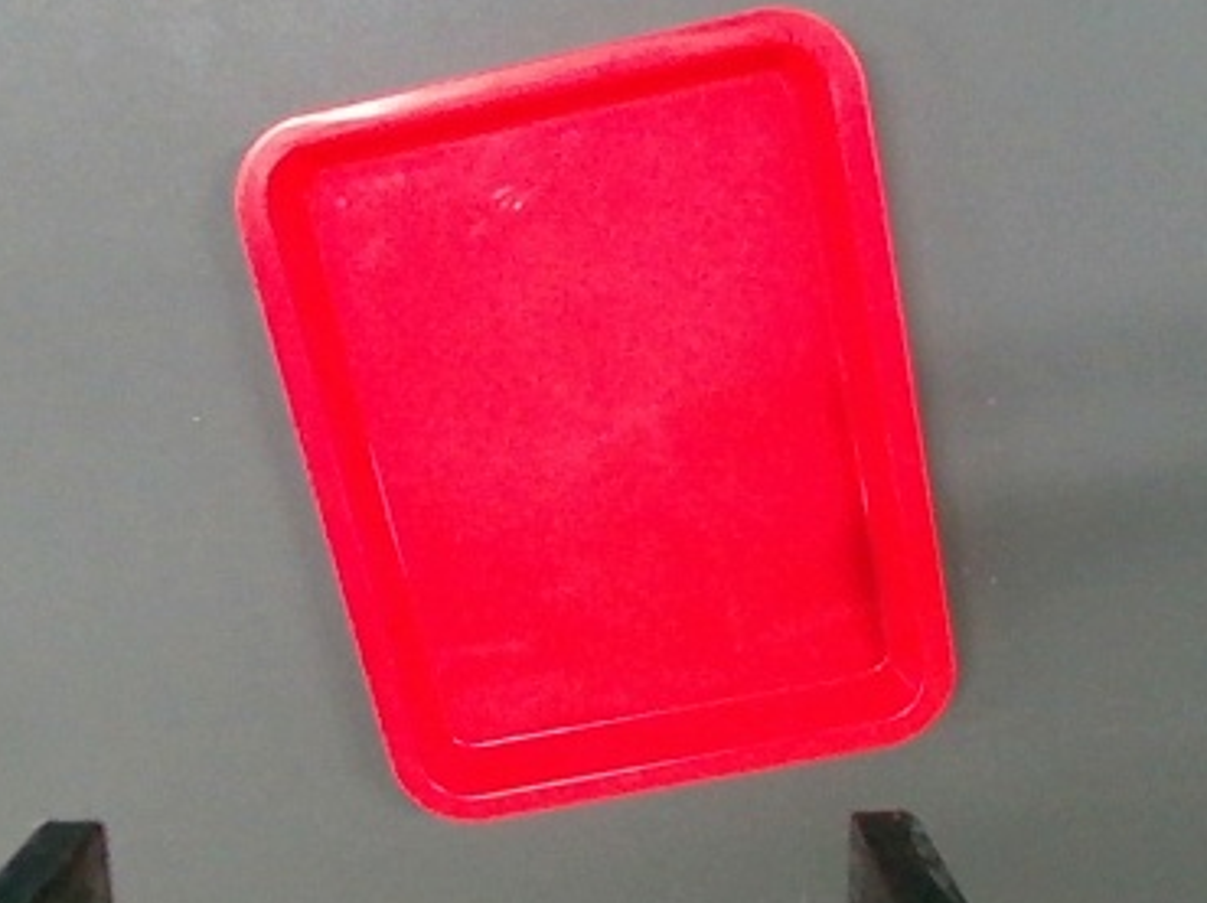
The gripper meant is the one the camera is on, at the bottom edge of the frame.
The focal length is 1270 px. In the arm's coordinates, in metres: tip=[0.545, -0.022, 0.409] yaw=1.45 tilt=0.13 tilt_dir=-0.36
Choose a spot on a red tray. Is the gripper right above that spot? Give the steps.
Red tray: at (579, 295)
Spot straight below the gripper: (570, 362)
Offset right in the image ≈ 0.004 m
Offset up in the image ≈ 0.030 m
Image right, in the arm's axes = (cos(yaw), sin(yaw)) = (cos(1.45), sin(1.45)) = (0.121, 0.993)
Image up, in the arm's axes = (-sin(yaw), cos(yaw)) = (-0.993, 0.121)
Move = offset right × image right + offset up × image up = 0.004 × (0.121, 0.993) + 0.030 × (-0.993, 0.121) = (-0.029, 0.008) m
New position = tip + move = (0.545, -0.022) + (-0.029, 0.008) = (0.516, -0.014) m
Distance to move = √((-0.029)² + 0.008²) = 0.030 m
Lined up (within 0.02 m)? 0.030 ≥ 0.02, so no
